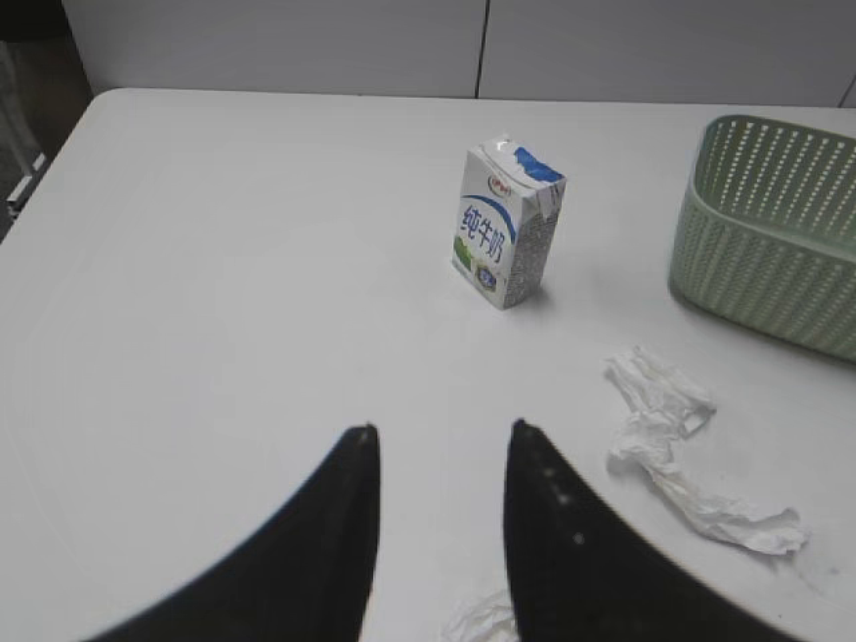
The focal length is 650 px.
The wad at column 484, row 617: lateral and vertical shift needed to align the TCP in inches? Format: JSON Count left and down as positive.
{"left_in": -0.9, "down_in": 7.8}
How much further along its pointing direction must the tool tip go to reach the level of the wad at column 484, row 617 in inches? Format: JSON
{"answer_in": 6.3}
